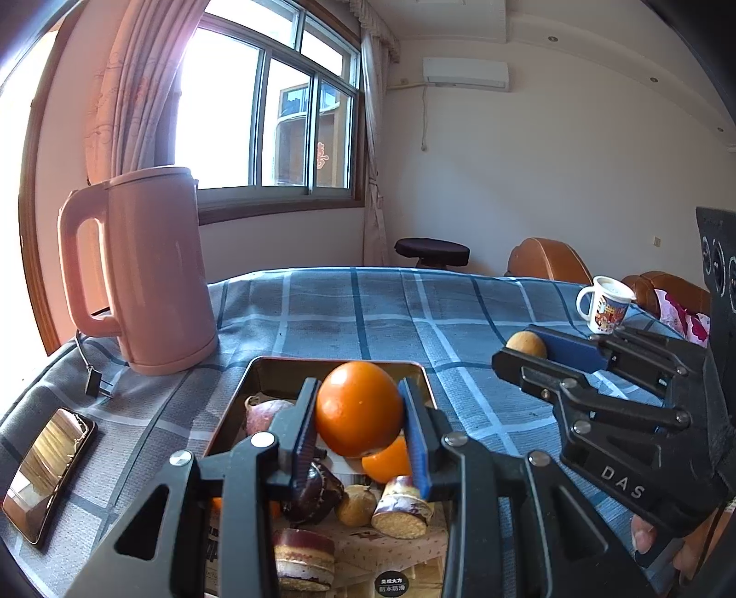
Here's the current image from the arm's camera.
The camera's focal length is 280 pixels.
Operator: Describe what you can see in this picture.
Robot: A black gripper holds an orange fruit above a tray of assorted items on a checked cloth, with a kettle, a phone, a mug and another gripper holding a small tan round item nearby, in a room with a window and an air conditioner.
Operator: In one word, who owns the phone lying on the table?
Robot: Unknown; the photo can't show who owns it.
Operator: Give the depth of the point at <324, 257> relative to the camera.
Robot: 1986mm
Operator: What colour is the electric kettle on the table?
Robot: Pink
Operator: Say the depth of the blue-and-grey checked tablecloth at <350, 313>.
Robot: 395mm
